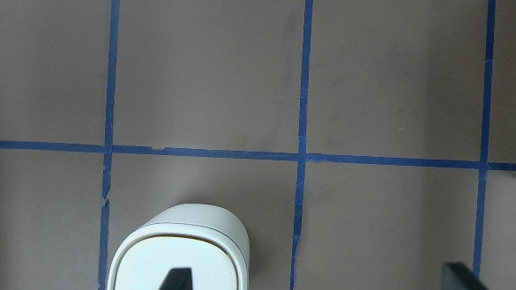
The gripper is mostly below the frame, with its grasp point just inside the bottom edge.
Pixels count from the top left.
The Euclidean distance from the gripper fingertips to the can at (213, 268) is 252 mm.
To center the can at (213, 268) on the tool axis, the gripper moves 80 mm to the left and 97 mm down.
